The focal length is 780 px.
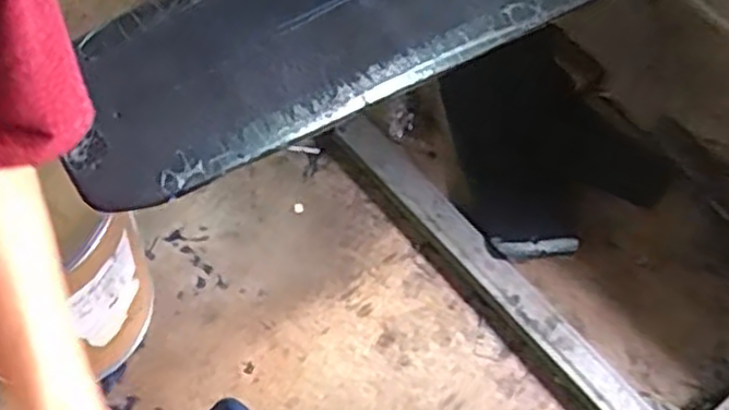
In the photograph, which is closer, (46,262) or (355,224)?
(46,262)

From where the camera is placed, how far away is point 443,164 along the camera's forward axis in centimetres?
156.9

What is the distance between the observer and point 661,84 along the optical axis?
156.0 centimetres

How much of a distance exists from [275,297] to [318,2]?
0.895 m

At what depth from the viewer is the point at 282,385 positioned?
1.374m

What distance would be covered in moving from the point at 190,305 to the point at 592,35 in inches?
35.44

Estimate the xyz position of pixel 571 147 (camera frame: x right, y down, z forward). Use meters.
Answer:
(0.395, -0.113, 1.635)

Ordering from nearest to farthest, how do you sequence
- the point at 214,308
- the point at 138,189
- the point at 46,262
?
1. the point at 46,262
2. the point at 138,189
3. the point at 214,308

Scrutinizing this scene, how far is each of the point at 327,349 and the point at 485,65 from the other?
2.082 ft

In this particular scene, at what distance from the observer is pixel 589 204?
1.635m

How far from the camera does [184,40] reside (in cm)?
59.3

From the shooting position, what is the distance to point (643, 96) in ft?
5.247

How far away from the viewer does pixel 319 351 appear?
1.412 m

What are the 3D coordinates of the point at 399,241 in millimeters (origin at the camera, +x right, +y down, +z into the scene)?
(60, 69, 1506)

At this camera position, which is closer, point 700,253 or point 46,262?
point 46,262

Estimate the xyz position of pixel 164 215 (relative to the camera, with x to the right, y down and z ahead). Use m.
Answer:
(-0.389, 0.020, 1.472)

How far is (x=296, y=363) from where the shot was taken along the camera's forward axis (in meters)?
1.389

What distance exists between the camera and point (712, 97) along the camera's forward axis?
5.022ft

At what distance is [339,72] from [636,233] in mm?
1168

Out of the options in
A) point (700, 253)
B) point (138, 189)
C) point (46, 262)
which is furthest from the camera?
point (700, 253)

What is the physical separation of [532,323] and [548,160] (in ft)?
1.196

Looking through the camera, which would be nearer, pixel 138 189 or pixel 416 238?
pixel 138 189

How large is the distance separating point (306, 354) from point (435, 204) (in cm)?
37.0
